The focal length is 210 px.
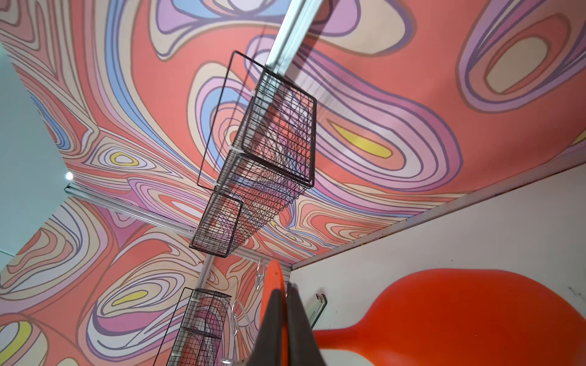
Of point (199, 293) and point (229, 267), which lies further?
point (229, 267)

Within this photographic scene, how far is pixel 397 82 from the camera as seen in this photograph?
307mm

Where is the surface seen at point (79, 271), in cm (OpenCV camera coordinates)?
(-68.5, 28.3, 69.6)

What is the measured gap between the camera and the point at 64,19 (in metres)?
0.348

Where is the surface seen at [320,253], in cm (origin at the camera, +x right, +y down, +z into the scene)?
(16.1, 26.8, 82.9)

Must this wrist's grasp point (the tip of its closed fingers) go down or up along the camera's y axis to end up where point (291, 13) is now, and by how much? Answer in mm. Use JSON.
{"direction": "up", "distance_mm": 235}

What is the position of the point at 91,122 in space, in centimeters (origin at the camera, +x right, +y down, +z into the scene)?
(-48.9, -14.7, 53.0)

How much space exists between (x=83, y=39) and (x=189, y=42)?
0.696 ft

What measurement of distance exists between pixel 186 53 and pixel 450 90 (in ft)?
1.366

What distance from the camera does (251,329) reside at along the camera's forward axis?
0.844 m

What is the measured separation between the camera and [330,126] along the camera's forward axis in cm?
39.1

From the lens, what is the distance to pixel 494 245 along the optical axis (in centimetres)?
35.0

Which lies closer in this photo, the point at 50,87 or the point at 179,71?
the point at 179,71

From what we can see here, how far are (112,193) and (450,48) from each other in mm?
1040

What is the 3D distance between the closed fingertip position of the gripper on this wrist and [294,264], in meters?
0.962

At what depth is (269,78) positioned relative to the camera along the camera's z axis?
289 millimetres

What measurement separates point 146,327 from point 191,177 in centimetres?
52.7

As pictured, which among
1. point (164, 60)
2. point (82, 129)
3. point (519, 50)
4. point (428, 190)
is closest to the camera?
point (519, 50)

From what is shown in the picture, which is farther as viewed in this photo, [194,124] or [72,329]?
[72,329]

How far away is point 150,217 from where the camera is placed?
0.849m

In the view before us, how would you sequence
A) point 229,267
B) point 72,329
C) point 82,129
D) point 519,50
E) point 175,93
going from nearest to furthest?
1. point 519,50
2. point 175,93
3. point 82,129
4. point 72,329
5. point 229,267

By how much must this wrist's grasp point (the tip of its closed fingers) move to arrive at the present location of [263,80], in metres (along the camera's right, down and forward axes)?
(-0.025, -0.187, 0.198)

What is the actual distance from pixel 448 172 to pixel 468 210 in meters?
0.079

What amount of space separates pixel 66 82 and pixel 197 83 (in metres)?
0.325

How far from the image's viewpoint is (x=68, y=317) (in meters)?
0.638

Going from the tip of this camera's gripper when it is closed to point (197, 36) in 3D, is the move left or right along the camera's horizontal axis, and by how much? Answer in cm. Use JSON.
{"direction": "left", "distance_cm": 12.9}

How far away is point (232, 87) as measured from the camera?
374 mm
